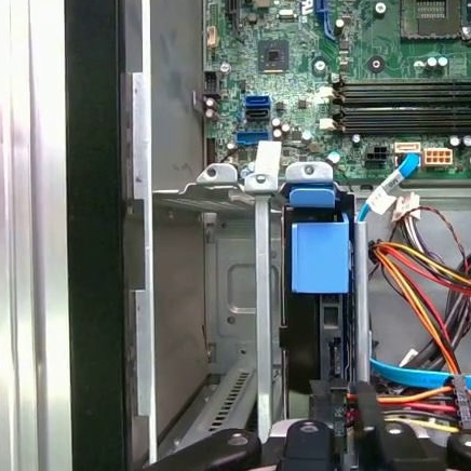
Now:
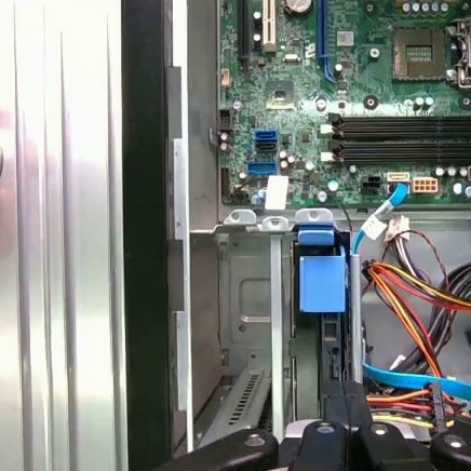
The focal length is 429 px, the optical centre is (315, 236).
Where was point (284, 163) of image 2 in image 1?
[278, 132]
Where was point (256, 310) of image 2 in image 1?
[247, 300]
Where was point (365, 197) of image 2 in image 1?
[370, 171]
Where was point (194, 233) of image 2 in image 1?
[161, 194]
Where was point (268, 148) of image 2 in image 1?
[260, 115]
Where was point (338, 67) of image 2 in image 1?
[339, 23]
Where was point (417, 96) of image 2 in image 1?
[429, 57]
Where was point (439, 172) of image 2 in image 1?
[454, 141]
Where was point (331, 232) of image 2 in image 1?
[331, 191]
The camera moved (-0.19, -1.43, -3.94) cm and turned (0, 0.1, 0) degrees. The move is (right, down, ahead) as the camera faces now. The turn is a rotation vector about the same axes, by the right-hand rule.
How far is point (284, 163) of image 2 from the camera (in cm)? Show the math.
In image 1: (278, 132)
Lens distortion: small
Corrected for the turn = (278, 132) rotated by (0, -0.1, 0) degrees = (277, 132)
Parallax in y = 132 - 163 = -31 px
Pixels from centre = 132 - 236 = -104 px
Depth = (focal length * move down - pixels from centre * move ahead) / parallax = (429 * (-1.43) - (-104) * (-3.94)) / (-31) = (-613.47 - 409.76) / (-31) = -1023.23 / (-31) = 33.0 cm
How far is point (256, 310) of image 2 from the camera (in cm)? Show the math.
In image 1: (247, 300)
Lens distortion: small
Corrected for the turn = (247, 300) rotated by (0, -0.1, 0) degrees = (246, 300)
Parallax in x = 246 - 256 = -10 px
Pixels from centre = 246 - 315 = -69 px
Depth = (focal length * move right - pixels from centre * move ahead) / parallax = (429 * (-0.19) - (-69) * (-3.94)) / (-10) = (-81.51 - 271.86) / (-10) = -353.37 / (-10) = 35.3 cm
